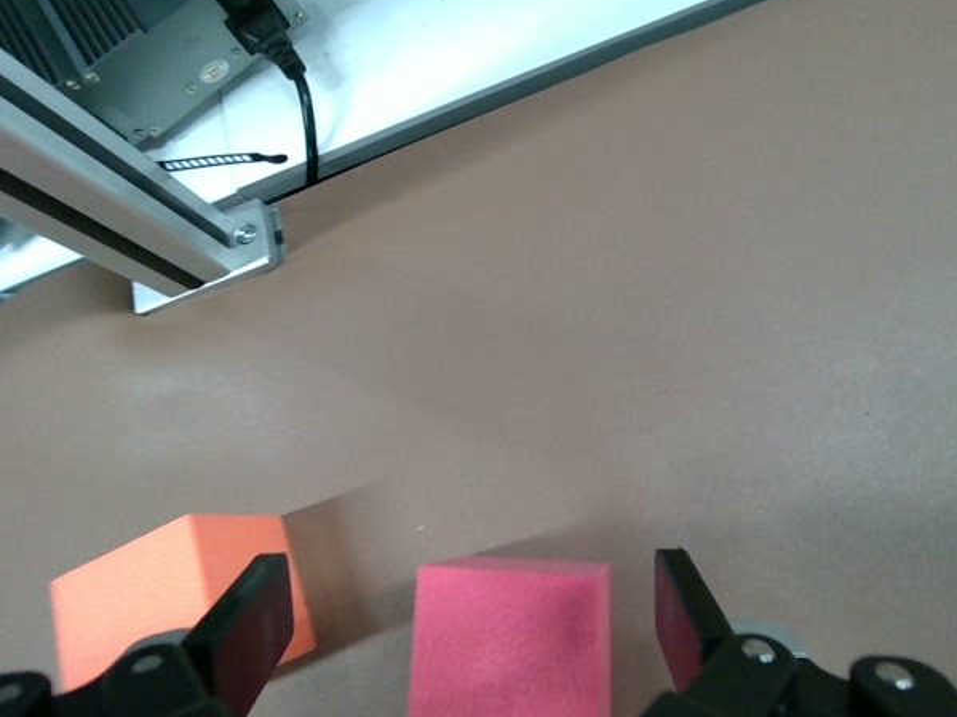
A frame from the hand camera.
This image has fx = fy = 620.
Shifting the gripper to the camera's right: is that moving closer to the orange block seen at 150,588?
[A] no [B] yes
A
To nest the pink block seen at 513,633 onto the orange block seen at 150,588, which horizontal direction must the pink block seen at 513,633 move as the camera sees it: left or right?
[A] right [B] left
B
